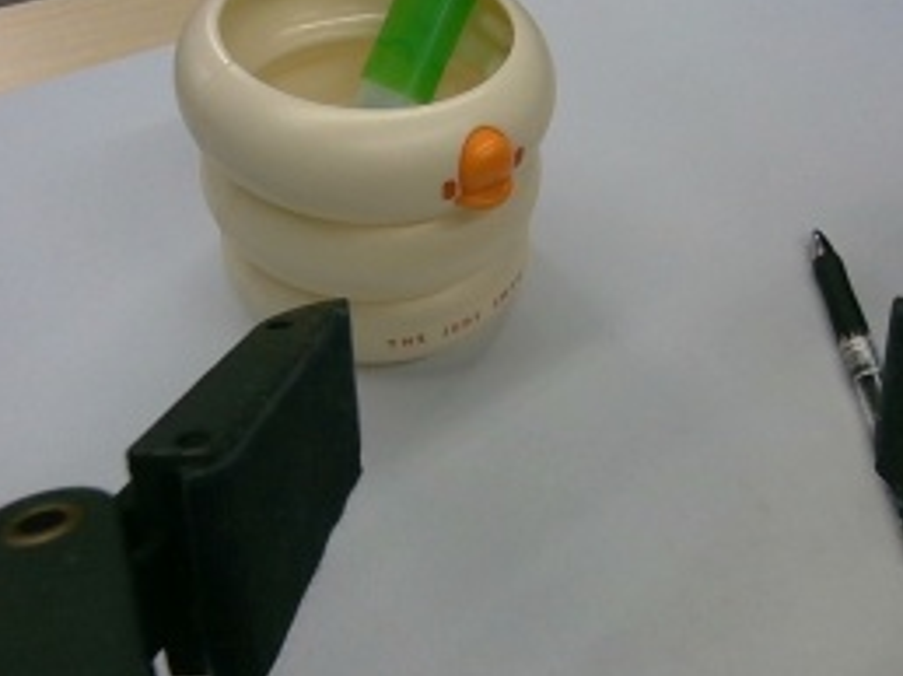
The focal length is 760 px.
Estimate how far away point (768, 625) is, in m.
0.21
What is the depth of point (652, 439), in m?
0.25
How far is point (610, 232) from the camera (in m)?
0.31
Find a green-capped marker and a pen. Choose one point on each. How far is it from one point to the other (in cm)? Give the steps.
Green-capped marker: at (432, 1), depth ≈ 22.9 cm
Pen: at (845, 316), depth ≈ 28.3 cm
Gap in the image plane ≈ 17.5 cm
Depth gap = 28.3 − 22.9 = 5.4 cm
Straight-line distance = √(gap in the image plane² + depth gap²) = √(17.5² + 5.4²) = 18.3 cm
